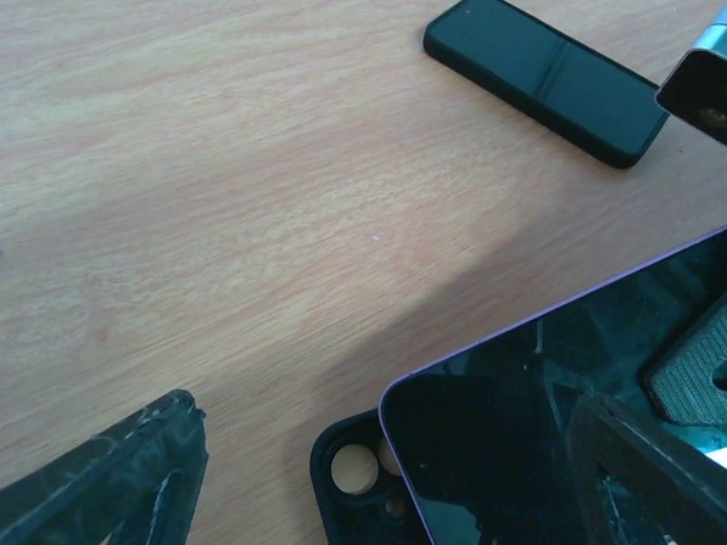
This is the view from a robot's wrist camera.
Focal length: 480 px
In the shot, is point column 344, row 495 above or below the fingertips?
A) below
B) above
A
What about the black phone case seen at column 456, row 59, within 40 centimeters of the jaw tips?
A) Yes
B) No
A
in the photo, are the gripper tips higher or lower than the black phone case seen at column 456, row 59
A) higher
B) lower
B
